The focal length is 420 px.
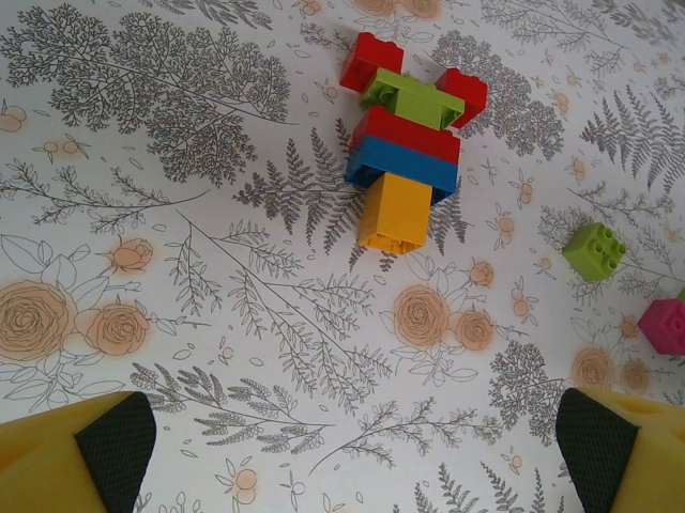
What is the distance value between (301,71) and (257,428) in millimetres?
223

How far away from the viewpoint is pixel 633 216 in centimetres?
35.0

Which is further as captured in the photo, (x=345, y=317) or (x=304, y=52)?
(x=304, y=52)

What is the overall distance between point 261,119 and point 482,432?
24.6 cm

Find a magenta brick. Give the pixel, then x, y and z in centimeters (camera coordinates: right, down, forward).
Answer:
[666,326], at (24.2, 5.3, 31.2)

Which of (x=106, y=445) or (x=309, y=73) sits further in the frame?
(x=309, y=73)

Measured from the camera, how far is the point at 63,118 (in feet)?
0.74

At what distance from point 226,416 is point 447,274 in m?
0.16

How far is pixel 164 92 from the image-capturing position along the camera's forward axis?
245mm

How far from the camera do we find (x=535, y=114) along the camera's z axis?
33.5 cm

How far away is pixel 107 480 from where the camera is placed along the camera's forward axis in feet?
0.26

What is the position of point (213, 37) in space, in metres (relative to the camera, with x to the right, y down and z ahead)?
(-0.084, -0.138, 0.261)

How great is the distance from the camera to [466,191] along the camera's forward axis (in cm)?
30.0

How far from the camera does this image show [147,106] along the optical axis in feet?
0.79

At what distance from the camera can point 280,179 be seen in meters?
0.26

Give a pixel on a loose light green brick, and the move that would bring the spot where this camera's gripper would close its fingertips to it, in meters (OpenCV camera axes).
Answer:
[595, 251], offset (0.178, -0.038, 0.204)

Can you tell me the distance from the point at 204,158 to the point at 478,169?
19.2 centimetres

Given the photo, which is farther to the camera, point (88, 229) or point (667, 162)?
point (667, 162)

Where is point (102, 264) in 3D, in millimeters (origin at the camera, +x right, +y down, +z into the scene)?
(-129, 4, 218)
